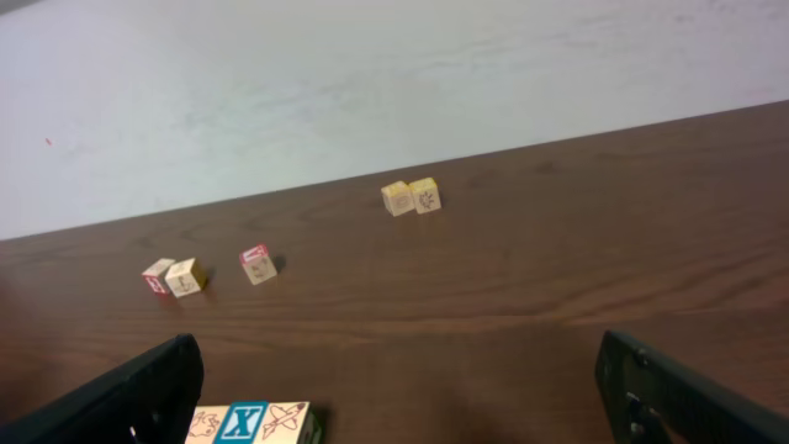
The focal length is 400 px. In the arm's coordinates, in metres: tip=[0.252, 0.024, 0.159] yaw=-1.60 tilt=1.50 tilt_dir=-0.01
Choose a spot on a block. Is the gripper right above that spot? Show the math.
Block: pixel (398, 202)
Going straight down, the gripper lands: below the image
Offset right in the image ≈ -0.029 m
Offset up in the image ≈ 0.372 m
Image right, in the arm's axes = (cos(yaw), sin(yaw)) = (cos(-1.60), sin(-1.60)) = (-0.029, -1.000)
Image up, in the arm's axes = (-sin(yaw), cos(yaw)) = (1.000, -0.029)
Move = offset right × image right + offset up × image up = -0.029 × (-0.029, -1.000) + 0.372 × (1.000, -0.029) = (0.373, 0.018) m
New position = tip + move = (0.252, 0.024) + (0.373, 0.018) = (0.625, 0.042) m
Length of the move = √(0.373² + 0.018²) = 0.373 m
Lined up (within 0.02 m)? 0.373 ≥ 0.02, so no
